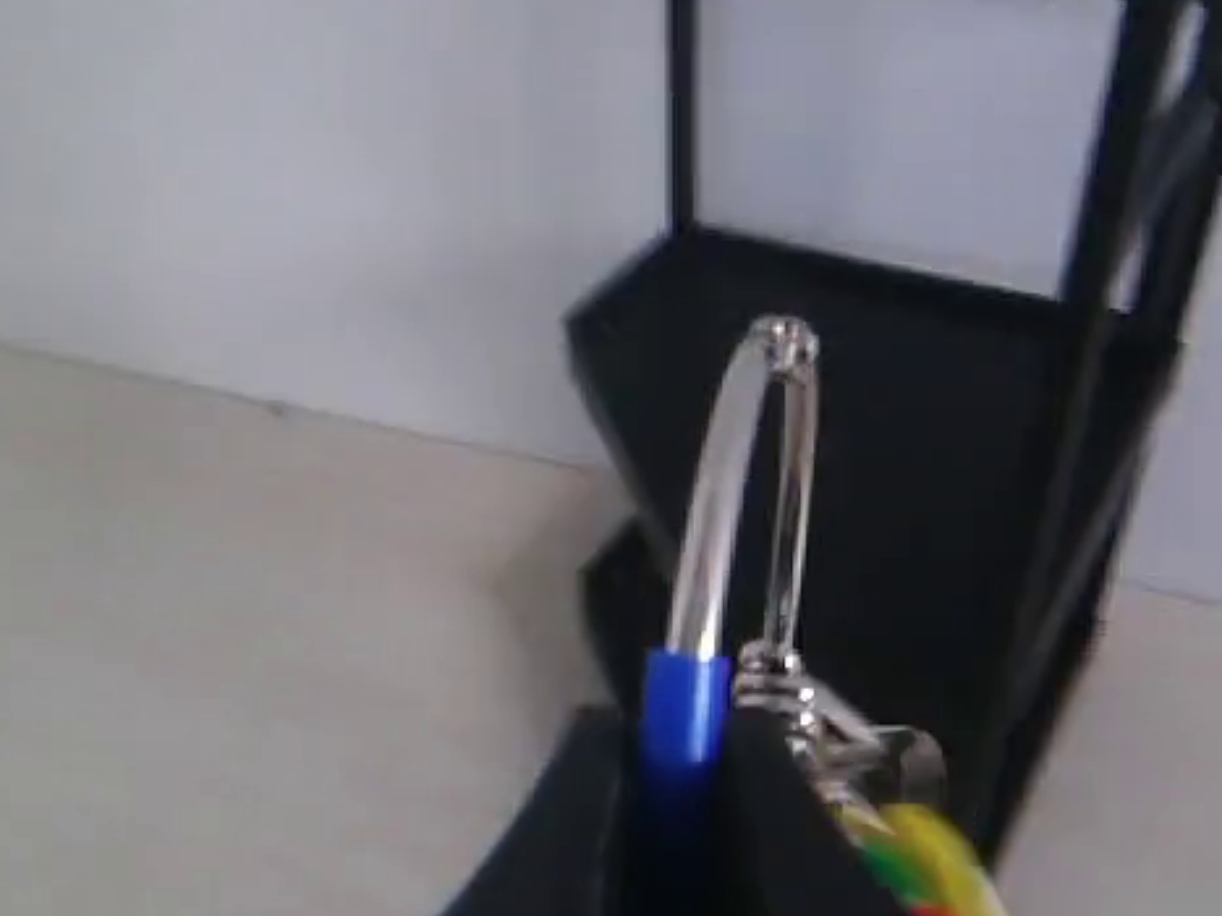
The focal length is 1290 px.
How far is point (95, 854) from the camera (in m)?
0.571
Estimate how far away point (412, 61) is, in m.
0.644
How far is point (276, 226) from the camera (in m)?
0.743
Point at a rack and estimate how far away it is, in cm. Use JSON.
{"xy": [961, 543], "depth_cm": 44.3}
